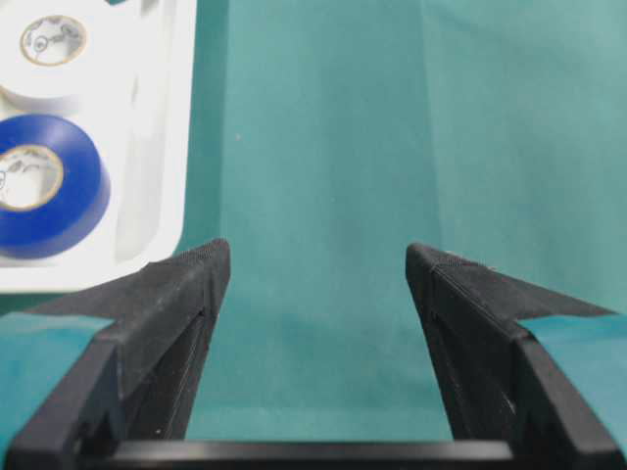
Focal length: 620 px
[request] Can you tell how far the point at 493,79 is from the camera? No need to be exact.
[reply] 37 cm
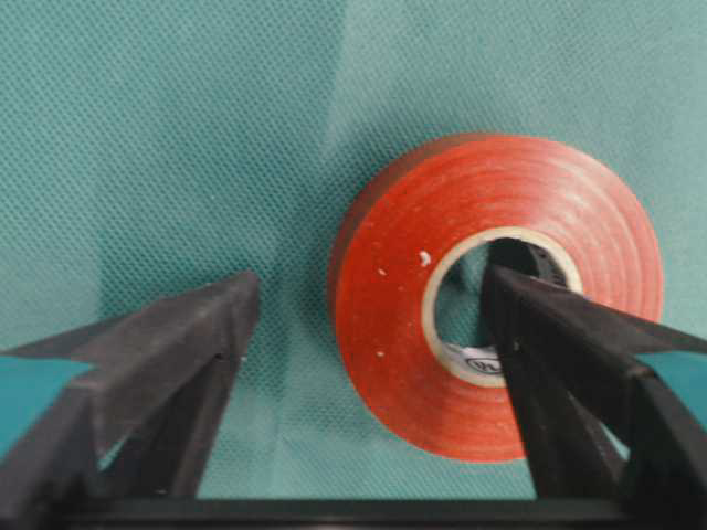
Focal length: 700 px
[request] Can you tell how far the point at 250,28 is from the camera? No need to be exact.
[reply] 15 cm
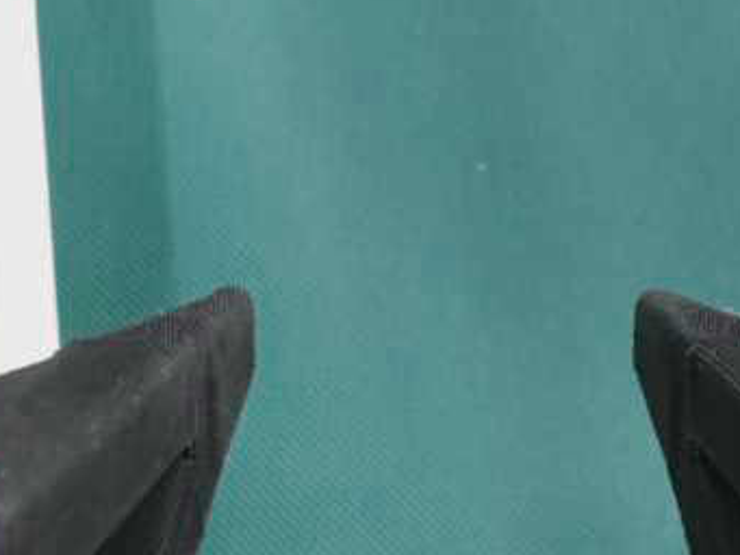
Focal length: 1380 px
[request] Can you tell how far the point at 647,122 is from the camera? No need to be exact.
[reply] 26 cm
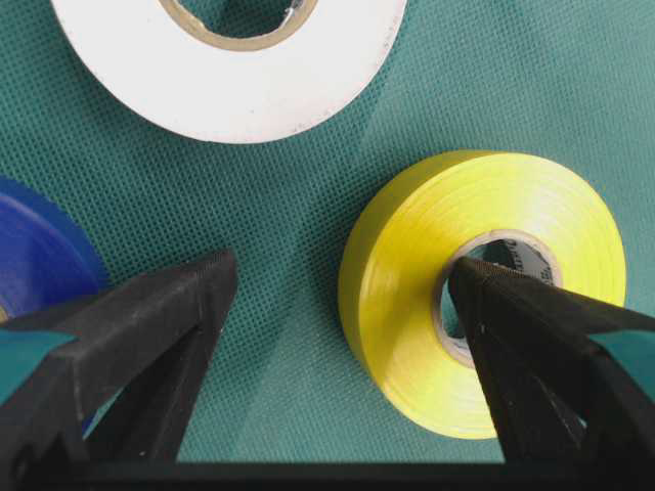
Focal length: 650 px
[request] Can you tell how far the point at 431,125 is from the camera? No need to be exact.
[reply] 17 cm
